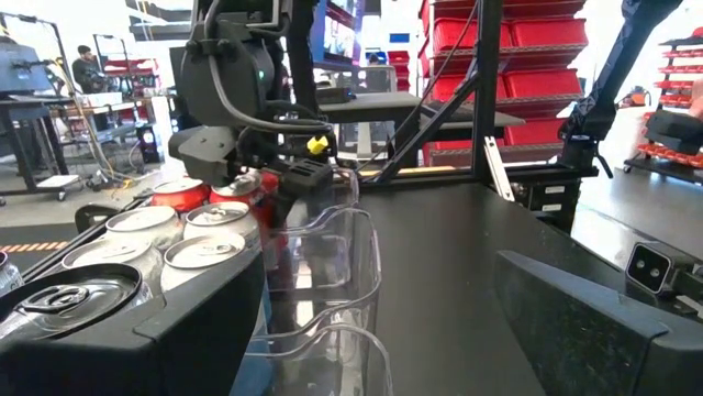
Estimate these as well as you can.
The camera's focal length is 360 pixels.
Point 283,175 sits 0.36 m from the camera.
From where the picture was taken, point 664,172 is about 3.09 m away.
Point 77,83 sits 3.75 m from the camera.
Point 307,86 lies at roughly 0.64 m from the camera.
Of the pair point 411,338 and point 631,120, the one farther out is point 631,120.
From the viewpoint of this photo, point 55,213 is 3.06 m away.
